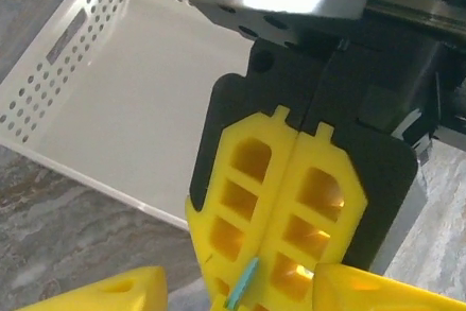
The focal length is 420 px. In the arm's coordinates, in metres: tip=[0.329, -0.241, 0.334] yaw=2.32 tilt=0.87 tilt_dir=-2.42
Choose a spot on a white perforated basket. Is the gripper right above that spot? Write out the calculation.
White perforated basket: pixel (103, 101)
Where the gripper would land: (236, 291)
Gap right in the picture ≈ -0.136 m
Gap up in the picture ≈ 0.210 m
Picture right, in the arm's axes = (cos(yaw), sin(yaw)) = (cos(2.32), sin(2.32)) = (-0.681, 0.732)
Picture up, in the arm's axes = (-sin(yaw), cos(yaw)) = (-0.732, -0.681)
Move = gap right · picture right + gap up · picture up = -0.136 · (-0.681, 0.732) + 0.210 · (-0.732, -0.681) = (-0.061, -0.243) m
New position = tip + move = (0.329, -0.241) + (-0.061, -0.243) = (0.268, -0.484) m
Length of the move = √((-0.061)² + (-0.243)²) = 0.251 m
Lined up (within 0.02 m)? 0.251 ≥ 0.02, so no
